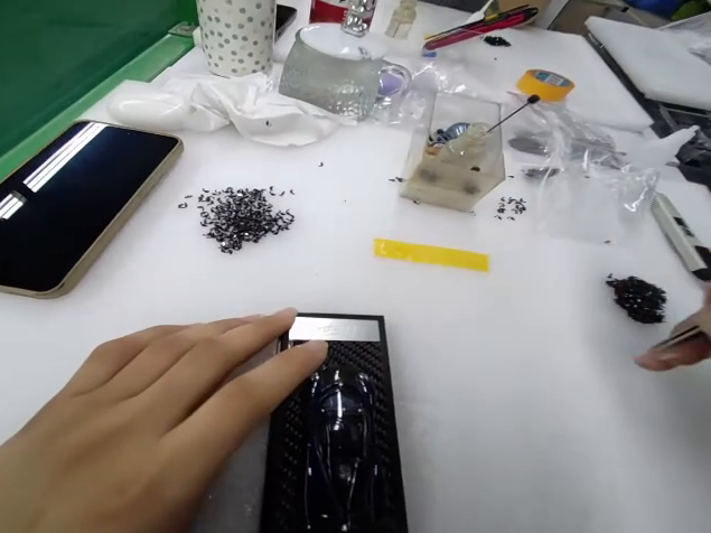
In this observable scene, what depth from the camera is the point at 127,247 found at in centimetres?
19.4

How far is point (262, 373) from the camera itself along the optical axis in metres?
0.13

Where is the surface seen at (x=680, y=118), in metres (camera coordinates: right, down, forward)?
(0.508, -0.309, 0.574)

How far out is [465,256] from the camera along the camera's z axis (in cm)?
25.1

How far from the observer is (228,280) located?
19.5 centimetres

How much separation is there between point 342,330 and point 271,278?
0.06 metres

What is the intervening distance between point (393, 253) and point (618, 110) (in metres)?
0.47

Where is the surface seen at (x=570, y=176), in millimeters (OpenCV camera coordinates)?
(181, -102, 307)

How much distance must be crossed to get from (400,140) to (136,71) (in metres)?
0.30

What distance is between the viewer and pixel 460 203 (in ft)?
0.89

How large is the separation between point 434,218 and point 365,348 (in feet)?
0.47

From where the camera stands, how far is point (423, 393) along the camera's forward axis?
19.4 cm

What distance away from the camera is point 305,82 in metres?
0.30

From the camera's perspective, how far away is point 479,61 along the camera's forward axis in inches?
18.37

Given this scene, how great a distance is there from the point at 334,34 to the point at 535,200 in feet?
0.82

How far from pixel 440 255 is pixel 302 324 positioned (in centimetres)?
11.5

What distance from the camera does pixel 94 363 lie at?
5.39 inches

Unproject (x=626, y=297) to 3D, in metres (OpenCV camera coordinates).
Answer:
(0.185, 0.027, 0.263)
